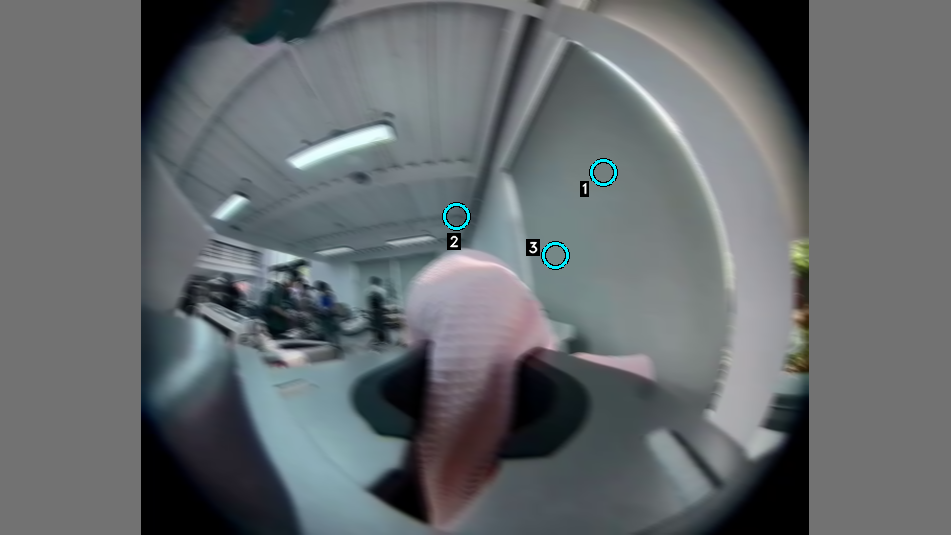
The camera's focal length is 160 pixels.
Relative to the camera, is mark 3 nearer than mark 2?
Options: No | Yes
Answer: Yes
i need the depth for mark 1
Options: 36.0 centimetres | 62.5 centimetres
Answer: 62.5 centimetres
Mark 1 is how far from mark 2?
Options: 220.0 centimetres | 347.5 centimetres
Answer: 347.5 centimetres
